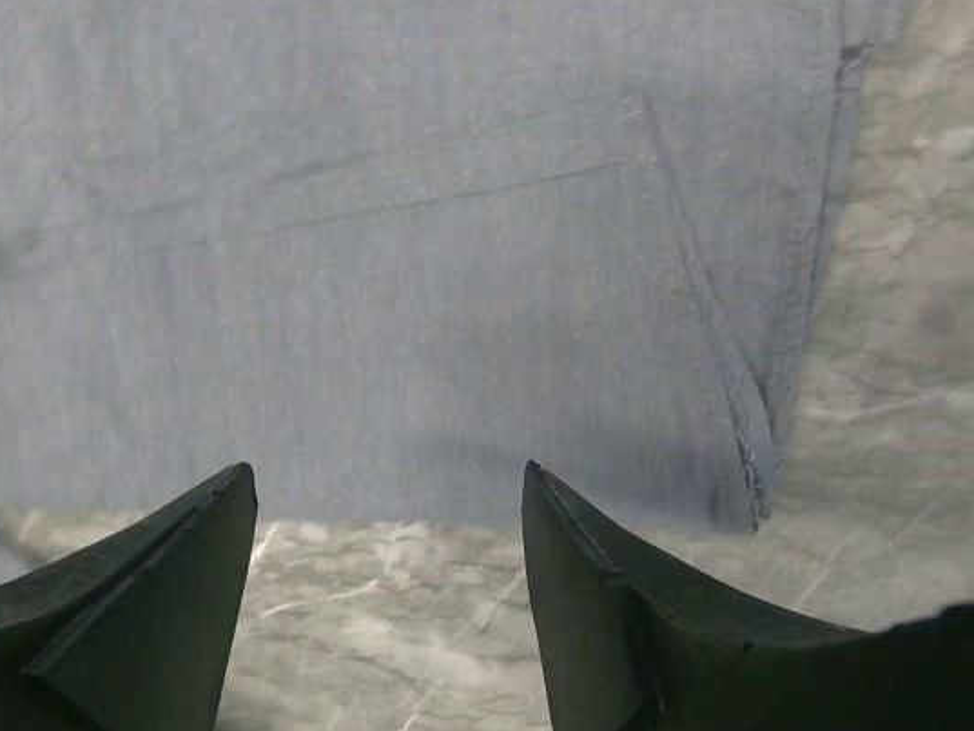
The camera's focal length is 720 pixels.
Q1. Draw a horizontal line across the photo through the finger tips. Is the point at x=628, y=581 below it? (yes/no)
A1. yes

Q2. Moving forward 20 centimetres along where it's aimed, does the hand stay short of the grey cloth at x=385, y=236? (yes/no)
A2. no

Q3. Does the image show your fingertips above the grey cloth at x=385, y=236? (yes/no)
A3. no

